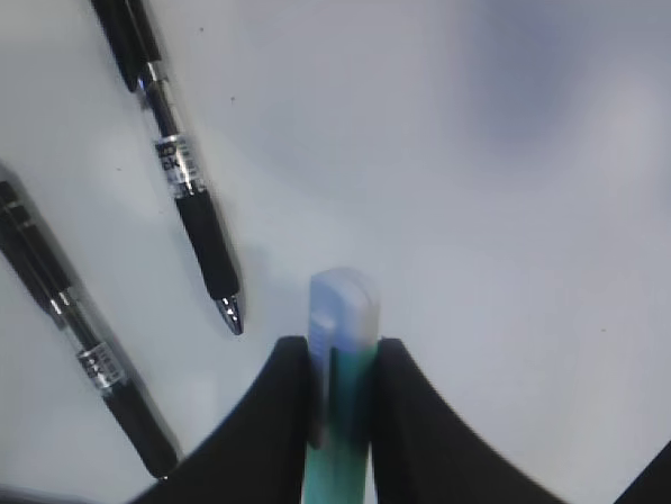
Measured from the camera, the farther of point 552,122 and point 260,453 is point 552,122.
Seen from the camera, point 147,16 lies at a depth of 6.8 inches.
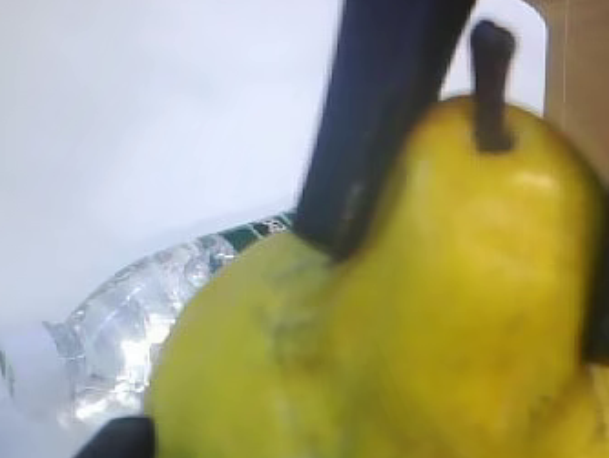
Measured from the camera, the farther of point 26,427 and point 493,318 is point 26,427.
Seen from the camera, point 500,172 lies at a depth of 3.3 inches.
